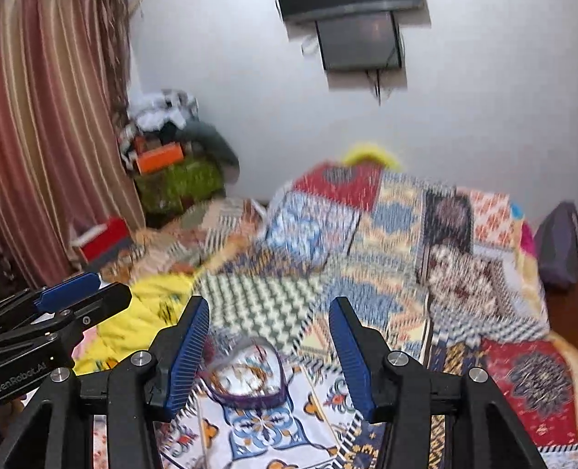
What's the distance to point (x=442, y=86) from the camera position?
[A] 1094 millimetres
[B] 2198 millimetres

[A]

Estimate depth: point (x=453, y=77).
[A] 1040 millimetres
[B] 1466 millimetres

[A]

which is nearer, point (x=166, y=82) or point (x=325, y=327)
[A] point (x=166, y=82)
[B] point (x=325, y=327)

[B]

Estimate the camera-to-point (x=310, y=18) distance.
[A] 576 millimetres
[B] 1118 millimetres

[B]

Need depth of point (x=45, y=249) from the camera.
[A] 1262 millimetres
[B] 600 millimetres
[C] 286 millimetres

[A]

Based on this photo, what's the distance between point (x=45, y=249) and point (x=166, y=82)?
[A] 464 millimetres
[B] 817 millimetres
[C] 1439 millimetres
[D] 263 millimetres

[C]

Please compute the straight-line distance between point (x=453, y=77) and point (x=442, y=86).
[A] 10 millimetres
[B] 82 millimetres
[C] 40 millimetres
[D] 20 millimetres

[B]

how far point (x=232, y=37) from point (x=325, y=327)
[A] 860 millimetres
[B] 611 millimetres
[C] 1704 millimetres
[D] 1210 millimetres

[C]

